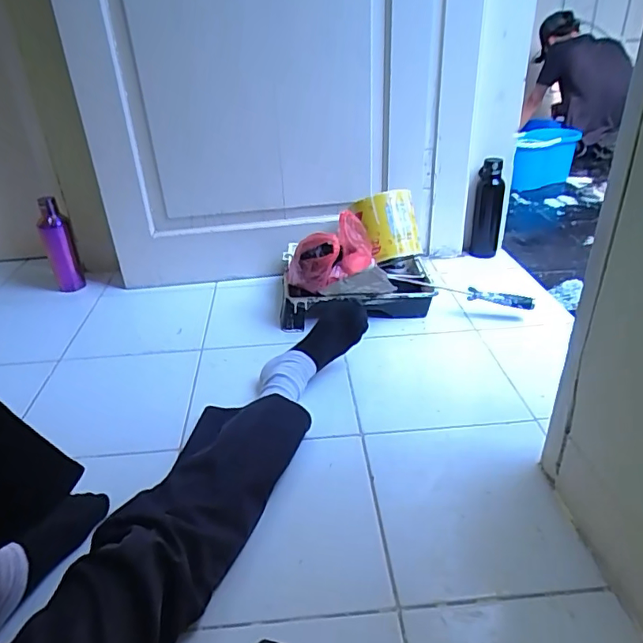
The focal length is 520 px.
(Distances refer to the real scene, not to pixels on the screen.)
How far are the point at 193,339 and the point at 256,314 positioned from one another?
0.172 metres

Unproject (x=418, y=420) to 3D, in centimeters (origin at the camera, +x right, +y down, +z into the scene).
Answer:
(16.6, 17.0, 88.8)

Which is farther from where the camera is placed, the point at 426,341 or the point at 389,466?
the point at 426,341

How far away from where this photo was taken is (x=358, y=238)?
1.095 metres

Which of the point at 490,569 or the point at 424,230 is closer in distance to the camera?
the point at 490,569

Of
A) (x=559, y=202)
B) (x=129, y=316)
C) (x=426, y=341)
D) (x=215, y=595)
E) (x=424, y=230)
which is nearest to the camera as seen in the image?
(x=215, y=595)

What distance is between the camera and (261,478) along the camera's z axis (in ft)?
2.457

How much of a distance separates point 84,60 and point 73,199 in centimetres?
34.7

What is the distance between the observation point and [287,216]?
132.0 cm

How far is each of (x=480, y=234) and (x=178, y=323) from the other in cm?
87.8

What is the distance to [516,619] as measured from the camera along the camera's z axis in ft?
1.941

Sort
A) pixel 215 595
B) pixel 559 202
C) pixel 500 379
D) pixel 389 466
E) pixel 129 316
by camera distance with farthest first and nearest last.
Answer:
1. pixel 559 202
2. pixel 129 316
3. pixel 500 379
4. pixel 389 466
5. pixel 215 595

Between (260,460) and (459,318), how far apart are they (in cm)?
60.7

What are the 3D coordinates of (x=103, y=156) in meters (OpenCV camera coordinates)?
(-0.520, -0.392, 1.235)

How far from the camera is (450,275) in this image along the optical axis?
57.31 inches

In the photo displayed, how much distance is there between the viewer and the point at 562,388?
0.719 metres

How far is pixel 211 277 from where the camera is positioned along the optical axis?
4.424 feet

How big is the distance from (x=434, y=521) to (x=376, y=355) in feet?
1.340

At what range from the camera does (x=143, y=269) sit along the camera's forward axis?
4.427ft

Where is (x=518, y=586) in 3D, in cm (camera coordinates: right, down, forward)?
(23.7, 31.9, 62.4)

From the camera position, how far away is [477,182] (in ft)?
4.589

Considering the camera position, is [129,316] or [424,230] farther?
[424,230]

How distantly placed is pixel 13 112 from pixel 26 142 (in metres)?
0.070
